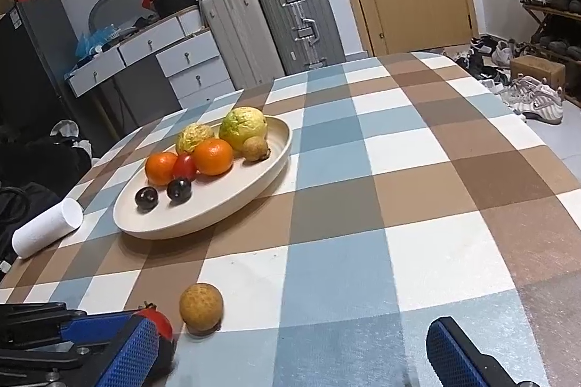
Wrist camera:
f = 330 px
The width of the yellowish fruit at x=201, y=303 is 0.025m.
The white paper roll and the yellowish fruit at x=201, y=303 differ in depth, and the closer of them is the yellowish fruit.
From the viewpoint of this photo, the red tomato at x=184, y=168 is 0.327m away.
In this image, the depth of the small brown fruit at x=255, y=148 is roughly 0.311m.
